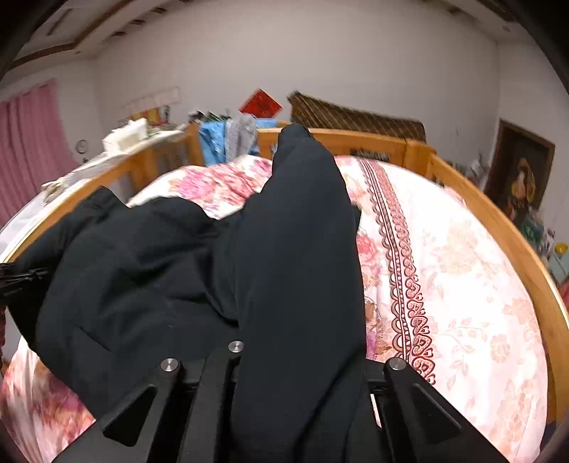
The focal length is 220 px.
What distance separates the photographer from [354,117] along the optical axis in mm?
1816

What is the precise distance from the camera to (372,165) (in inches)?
18.05

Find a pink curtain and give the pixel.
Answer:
[28, 142]

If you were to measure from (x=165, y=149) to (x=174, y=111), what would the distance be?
1.777 m

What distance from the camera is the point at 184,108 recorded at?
1.988 m

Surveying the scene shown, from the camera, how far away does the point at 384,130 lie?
5.958 ft

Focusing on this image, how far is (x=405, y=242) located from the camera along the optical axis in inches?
12.10

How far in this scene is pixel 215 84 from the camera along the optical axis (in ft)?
5.906

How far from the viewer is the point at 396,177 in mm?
412

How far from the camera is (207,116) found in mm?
2037

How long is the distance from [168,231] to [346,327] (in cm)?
20.0

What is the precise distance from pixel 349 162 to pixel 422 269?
0.326m

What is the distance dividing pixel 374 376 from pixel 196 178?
68.9cm

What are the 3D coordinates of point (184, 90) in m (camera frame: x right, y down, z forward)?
(-1.128, -1.802, 1.851)

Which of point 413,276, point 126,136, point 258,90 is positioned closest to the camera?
point 413,276

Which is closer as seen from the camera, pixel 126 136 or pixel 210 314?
pixel 210 314

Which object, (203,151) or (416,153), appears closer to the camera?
(416,153)

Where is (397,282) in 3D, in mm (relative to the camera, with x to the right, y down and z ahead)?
(160, 49, 271)
